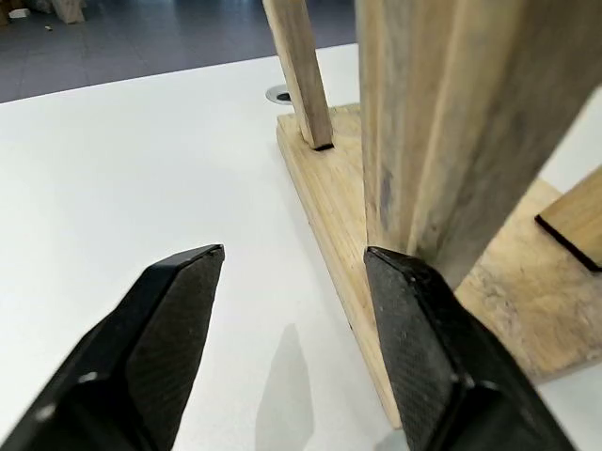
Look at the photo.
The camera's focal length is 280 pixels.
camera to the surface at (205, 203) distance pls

20.8 cm.

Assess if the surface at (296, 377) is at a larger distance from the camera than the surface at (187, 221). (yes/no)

No.

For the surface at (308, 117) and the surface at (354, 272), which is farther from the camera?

The surface at (308, 117), I'd say.

